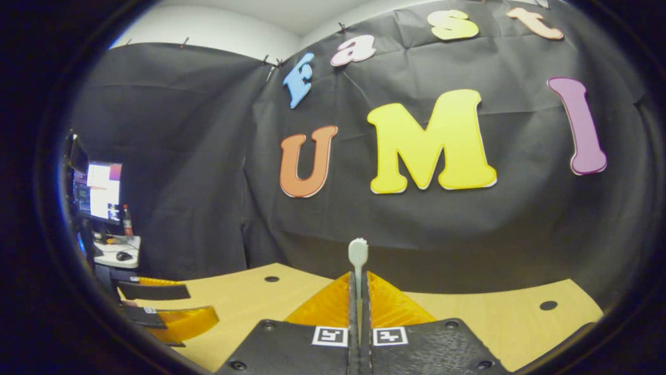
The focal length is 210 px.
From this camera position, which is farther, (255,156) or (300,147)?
(255,156)

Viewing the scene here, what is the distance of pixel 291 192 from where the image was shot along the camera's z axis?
84.2 cm

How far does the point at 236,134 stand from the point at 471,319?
136.1 cm

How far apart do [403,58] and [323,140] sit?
48.1 cm

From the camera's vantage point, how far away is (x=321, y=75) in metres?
0.831

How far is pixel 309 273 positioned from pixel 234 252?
19.92 inches

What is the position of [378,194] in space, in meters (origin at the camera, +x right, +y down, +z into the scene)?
(0.134, 0.025, 0.586)

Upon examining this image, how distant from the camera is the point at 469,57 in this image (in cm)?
40.1

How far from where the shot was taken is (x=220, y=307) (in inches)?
16.43

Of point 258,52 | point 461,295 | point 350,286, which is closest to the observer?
point 350,286

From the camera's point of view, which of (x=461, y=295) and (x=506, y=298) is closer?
(x=506, y=298)

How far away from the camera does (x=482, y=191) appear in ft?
1.277

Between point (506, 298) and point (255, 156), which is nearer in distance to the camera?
point (506, 298)

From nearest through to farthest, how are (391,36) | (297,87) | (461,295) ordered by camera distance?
(461,295)
(391,36)
(297,87)

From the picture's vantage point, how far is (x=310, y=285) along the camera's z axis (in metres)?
0.638

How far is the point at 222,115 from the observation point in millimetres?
976

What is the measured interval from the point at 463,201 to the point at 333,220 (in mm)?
418

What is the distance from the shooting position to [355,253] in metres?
0.144

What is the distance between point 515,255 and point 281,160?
98.7 centimetres

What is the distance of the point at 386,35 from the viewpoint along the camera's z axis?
0.618 meters

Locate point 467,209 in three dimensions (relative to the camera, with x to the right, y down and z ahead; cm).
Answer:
(32.5, 6.5, 41.2)

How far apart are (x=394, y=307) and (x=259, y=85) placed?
144.7cm

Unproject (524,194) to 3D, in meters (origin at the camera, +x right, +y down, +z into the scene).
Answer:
(0.435, 0.023, 0.308)
